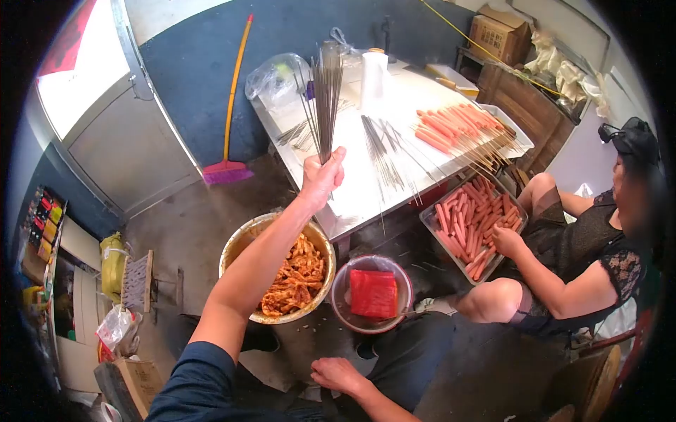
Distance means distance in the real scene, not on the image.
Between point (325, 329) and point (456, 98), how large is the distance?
3.346ft

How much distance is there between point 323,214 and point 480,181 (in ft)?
2.27

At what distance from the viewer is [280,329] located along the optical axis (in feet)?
2.22

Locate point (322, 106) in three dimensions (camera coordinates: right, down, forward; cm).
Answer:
(-2.8, -19.4, 36.9)

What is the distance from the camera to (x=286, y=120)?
0.64 metres

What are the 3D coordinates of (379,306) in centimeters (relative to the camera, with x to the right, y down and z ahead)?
(12.1, 27.5, 57.5)

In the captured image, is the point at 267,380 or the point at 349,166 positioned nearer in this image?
the point at 349,166

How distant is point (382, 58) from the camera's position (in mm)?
473

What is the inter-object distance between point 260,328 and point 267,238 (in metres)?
0.53

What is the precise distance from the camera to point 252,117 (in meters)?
0.96

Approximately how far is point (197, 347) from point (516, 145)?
1.04 meters

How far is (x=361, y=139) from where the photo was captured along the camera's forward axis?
574mm

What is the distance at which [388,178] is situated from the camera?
49.0 centimetres

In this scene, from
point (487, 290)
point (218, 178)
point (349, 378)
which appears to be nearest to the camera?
point (349, 378)

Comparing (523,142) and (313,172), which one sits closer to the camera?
(313,172)

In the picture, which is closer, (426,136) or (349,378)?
(349,378)

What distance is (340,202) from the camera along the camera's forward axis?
45.8 centimetres

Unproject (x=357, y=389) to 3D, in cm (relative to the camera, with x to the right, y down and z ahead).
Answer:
(3.8, 33.3, 30.3)

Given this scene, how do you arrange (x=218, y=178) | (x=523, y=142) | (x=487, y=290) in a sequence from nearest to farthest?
(x=487, y=290) < (x=523, y=142) < (x=218, y=178)

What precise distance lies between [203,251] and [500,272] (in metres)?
1.29

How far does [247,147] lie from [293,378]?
3.610 ft

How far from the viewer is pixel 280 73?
67.4 cm

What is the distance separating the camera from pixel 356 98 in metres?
0.70
